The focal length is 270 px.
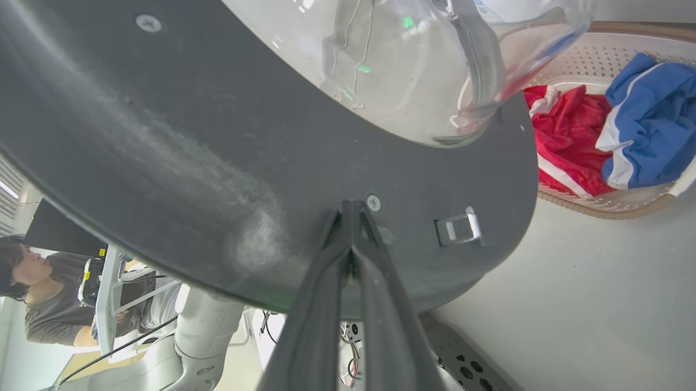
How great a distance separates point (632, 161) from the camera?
0.329 m

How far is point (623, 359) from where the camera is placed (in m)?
0.393

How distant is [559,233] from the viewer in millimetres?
488

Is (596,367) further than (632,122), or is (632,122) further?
(596,367)

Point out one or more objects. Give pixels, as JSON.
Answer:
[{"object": "latch hook", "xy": [459, 231]}, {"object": "screw", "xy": [373, 202]}]

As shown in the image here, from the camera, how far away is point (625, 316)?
0.399m

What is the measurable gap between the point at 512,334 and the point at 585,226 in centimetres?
25.6

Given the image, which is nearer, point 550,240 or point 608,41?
point 608,41

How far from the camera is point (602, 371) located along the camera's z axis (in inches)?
16.20

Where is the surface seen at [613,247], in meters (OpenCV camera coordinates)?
(0.441, 0.090, 0.422)

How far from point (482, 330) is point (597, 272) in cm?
25.4

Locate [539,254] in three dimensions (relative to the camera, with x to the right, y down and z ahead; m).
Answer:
(0.376, 0.120, 0.511)

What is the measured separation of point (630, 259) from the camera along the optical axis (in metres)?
0.403

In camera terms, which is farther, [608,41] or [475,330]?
[475,330]

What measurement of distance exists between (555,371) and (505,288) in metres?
0.160

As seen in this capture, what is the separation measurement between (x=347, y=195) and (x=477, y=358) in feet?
2.076

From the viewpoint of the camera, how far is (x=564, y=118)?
42.1 cm

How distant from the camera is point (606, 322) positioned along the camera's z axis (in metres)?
0.418
